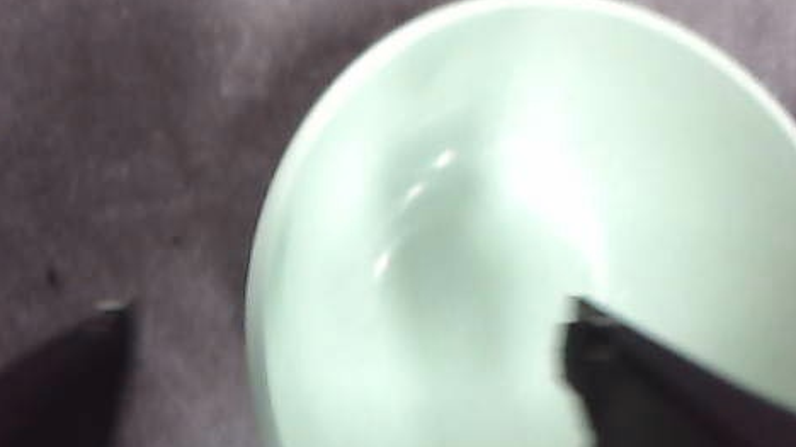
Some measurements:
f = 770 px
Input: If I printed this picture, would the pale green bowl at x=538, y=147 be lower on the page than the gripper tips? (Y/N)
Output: N.
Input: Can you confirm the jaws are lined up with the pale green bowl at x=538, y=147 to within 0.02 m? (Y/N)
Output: N.
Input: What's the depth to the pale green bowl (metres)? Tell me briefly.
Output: Roughly 0.207 m.
